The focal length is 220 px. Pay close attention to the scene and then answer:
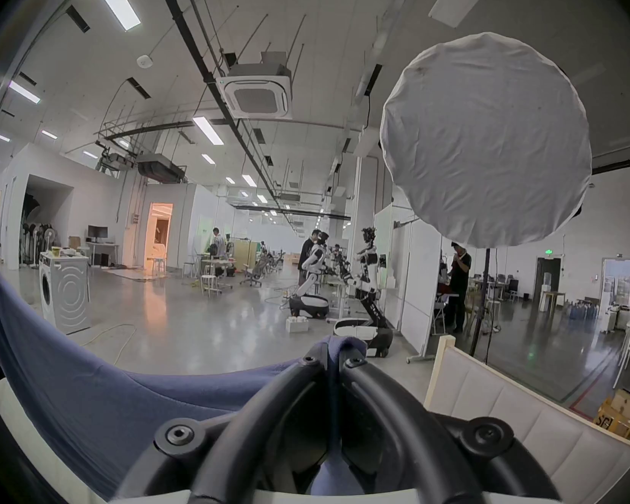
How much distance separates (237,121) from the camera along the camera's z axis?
3999 millimetres

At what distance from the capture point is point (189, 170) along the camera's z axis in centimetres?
642.5

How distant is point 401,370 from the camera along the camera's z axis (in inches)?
77.61

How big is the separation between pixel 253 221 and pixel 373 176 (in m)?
4.14

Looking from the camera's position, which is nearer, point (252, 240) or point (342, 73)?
point (342, 73)

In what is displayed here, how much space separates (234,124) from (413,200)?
445.4 centimetres

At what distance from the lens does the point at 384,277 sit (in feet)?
10.97

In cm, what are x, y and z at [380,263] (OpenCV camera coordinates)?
(75.1, 13.3, 239.0)

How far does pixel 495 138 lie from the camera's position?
47.1cm

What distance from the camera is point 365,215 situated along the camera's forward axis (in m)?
5.75

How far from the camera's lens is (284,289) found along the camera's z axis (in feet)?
19.11

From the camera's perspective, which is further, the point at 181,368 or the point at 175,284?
the point at 175,284

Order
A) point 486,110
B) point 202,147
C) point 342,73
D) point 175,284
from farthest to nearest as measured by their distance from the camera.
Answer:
point 202,147
point 175,284
point 342,73
point 486,110

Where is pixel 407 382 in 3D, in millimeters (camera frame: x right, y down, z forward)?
(885, 1288, 1731)

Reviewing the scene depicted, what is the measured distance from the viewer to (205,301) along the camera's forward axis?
4.03 metres

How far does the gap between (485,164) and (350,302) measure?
4448 mm

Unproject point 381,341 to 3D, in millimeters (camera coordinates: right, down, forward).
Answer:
(746, 1028, 2262)

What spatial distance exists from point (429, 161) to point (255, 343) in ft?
8.76

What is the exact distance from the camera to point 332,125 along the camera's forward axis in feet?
18.37

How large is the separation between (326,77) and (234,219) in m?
5.22

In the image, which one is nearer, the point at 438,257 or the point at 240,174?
the point at 438,257

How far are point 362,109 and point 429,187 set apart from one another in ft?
14.60

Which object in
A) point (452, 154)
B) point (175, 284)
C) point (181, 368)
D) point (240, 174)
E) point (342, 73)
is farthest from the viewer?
point (240, 174)
